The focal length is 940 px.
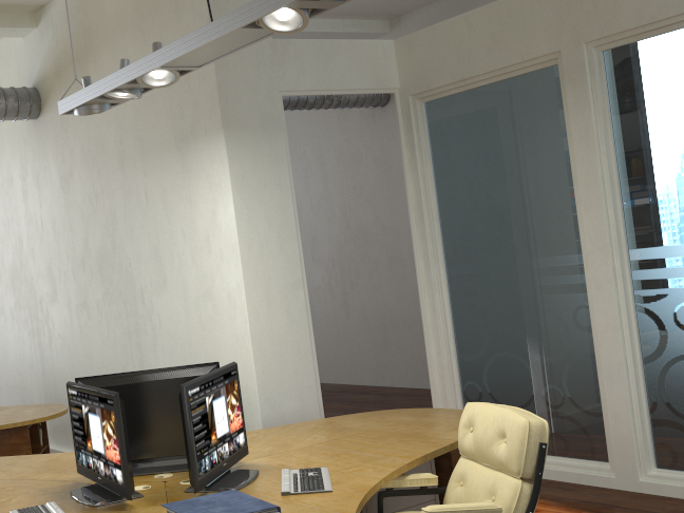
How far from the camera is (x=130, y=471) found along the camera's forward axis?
429cm

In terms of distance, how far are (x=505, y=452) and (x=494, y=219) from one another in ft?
10.8

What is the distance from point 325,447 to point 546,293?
2.52 metres

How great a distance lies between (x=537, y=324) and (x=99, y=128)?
3.80 m

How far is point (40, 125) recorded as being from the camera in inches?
345

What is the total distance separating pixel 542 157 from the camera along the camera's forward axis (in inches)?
282

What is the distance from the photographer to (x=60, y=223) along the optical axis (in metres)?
8.65

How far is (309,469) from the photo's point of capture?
4.78 metres

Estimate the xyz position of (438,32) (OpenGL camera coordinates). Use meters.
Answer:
(0.69, 1.69, -7.58)

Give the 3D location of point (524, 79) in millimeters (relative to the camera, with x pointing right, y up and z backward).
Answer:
(1217, 1236, -7200)

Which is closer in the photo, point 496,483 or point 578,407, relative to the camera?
point 496,483

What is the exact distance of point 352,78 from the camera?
7.55 meters

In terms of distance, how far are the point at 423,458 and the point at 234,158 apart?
2.70 m

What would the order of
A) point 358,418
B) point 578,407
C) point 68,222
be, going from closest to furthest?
point 358,418, point 578,407, point 68,222

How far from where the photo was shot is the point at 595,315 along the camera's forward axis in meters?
6.90

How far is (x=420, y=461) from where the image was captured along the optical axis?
4939mm

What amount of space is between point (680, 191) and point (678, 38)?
3.02 feet

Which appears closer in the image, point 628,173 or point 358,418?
point 358,418

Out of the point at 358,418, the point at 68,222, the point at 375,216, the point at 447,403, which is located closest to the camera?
the point at 358,418

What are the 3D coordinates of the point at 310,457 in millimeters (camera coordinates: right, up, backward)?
(-163, -1070, -5106)

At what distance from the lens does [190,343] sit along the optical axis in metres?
7.24

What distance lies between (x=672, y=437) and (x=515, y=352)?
1.19 metres

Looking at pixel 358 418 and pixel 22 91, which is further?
pixel 22 91
